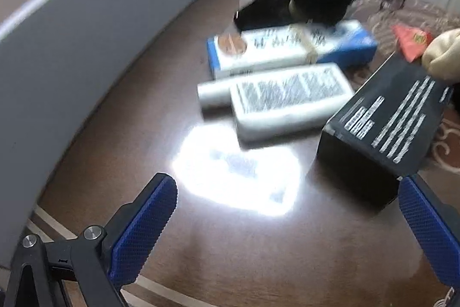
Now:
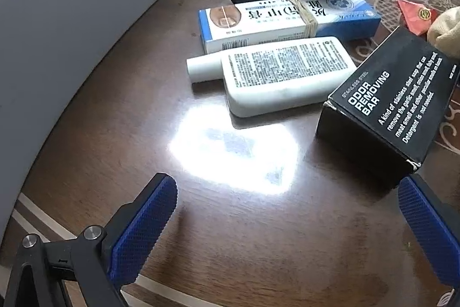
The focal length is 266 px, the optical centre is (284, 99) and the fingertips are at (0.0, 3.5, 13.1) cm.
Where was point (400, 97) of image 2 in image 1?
[393, 121]
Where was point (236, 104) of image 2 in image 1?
[243, 128]
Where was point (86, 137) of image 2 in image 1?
[100, 156]
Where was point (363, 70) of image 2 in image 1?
[360, 96]
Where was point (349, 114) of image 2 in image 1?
[345, 139]
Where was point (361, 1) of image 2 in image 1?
[359, 29]
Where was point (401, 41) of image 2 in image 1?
[395, 67]
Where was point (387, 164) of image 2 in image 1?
[379, 183]
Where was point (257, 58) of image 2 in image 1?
[262, 85]
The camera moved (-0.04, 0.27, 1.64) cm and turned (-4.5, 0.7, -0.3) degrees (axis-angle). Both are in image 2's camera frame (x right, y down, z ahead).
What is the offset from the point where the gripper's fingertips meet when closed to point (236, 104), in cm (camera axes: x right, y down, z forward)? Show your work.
Match in image 1: (243, 128)
Lens distortion: small
Corrected for the turn = (243, 128) rotated by (4.5, -0.7, 0.3) degrees = (240, 107)
Shift in x = 240 − 236 = 4 px, too small to triangulate
Estimated depth ≈ 16.1 cm
Right of the camera = (x − centre x) × depth ÷ focal length = (236 − 284) × 16.1 ÷ 266 = -2.9 cm
Down from the camera = (y − centre y) × depth ÷ focal length = (104 − 99) × 16.1 ÷ 266 = 0.3 cm
From the fingertips = (right, down, depth) − fingertips = (-2.9, 0.3, 16.1) − (0.0, 3.5, 13.1) = (-2.9, -3.2, 3.0) cm
Between the fingers? no
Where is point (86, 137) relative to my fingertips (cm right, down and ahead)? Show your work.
Match in image 1: (100, 156)
Lens distortion: too large to triangulate
Estimated depth ≈ 14.9 cm
Right of the camera ≈ -14.2 cm
Down from the camera ≈ 2.7 cm
From the fingertips = (right, down, depth) − fingertips = (-14.2, 2.7, 14.9) − (0.0, 3.5, 13.1) = (-14.2, -0.8, 1.8) cm
Between the fingers? no
